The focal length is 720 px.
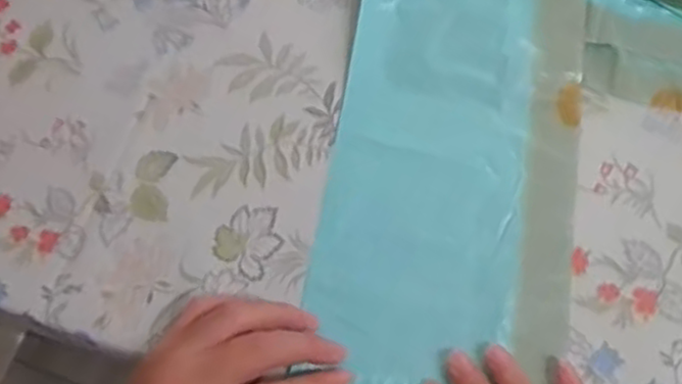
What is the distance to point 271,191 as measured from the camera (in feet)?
1.469

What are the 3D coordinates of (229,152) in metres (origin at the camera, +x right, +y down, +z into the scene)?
(-0.069, -0.025, 0.458)

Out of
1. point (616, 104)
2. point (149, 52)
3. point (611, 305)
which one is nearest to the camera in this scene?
point (611, 305)

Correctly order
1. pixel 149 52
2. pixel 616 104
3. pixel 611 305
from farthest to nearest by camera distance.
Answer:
pixel 149 52
pixel 616 104
pixel 611 305

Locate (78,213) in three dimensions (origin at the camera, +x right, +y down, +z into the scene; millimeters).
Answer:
(-159, 12, 455)

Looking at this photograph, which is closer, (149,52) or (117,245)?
(117,245)

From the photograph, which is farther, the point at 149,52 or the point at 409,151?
the point at 149,52

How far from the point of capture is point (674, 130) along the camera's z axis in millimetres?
430

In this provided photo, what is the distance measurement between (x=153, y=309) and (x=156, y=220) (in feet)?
0.180

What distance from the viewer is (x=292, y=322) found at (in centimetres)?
39.2

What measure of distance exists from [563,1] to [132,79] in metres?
0.289

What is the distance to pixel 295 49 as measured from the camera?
0.479 metres

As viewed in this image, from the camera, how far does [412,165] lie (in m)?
0.436

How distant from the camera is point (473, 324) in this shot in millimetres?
405

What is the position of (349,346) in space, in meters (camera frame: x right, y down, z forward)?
(0.005, 0.083, 0.405)

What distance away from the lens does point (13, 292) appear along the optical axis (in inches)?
17.39

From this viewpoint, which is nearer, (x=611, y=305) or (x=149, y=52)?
(x=611, y=305)

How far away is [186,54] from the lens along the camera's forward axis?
0.493 m

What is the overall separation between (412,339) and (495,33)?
0.653 ft

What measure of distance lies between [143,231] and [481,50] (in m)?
0.237

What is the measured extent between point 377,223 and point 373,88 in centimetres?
8.8

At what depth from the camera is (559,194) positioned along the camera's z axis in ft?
1.390

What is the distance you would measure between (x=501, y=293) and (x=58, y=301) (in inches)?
10.01
